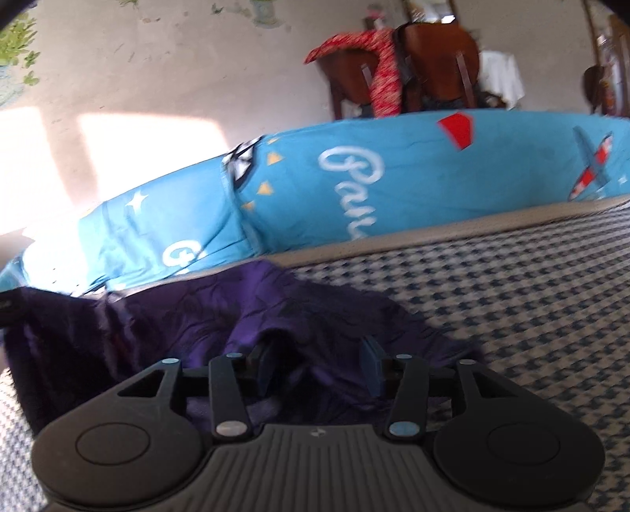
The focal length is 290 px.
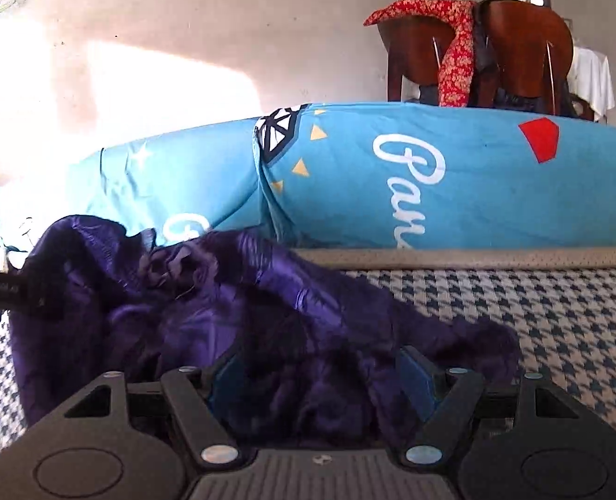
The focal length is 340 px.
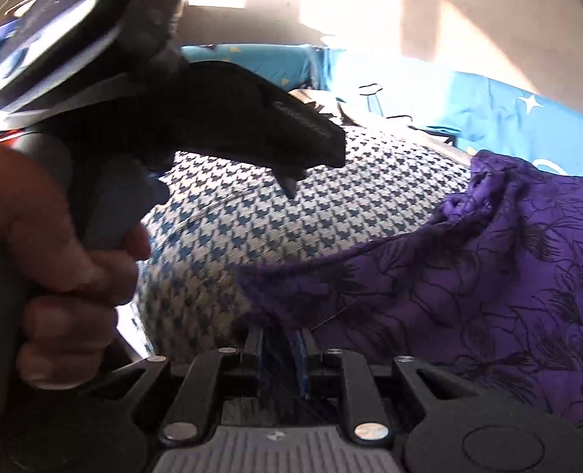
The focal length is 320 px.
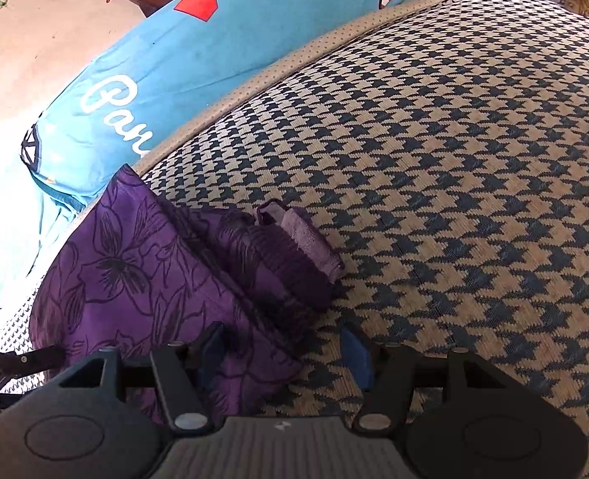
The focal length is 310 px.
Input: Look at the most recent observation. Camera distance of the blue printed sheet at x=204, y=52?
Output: 13 inches
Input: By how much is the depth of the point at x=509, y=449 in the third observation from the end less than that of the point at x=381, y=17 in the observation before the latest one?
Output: 29 inches
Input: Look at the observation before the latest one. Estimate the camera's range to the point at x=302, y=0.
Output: 30 inches
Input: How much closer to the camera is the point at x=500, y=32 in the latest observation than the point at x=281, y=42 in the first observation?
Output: 35 inches
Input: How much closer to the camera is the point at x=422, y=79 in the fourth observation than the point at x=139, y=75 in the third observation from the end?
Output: 23 inches
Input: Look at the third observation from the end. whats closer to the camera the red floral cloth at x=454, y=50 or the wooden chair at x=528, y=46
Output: the wooden chair
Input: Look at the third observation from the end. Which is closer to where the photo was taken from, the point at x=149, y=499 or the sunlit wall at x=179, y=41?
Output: the point at x=149, y=499
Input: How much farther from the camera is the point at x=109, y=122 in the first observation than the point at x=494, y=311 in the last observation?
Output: 23 inches
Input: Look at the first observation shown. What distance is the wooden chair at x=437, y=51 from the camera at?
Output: 30 inches
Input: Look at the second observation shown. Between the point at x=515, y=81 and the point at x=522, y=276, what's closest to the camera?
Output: the point at x=522, y=276
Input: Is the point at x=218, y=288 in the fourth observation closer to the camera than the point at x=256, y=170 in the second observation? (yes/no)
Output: yes
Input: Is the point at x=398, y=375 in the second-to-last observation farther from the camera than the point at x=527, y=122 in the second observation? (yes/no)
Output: no
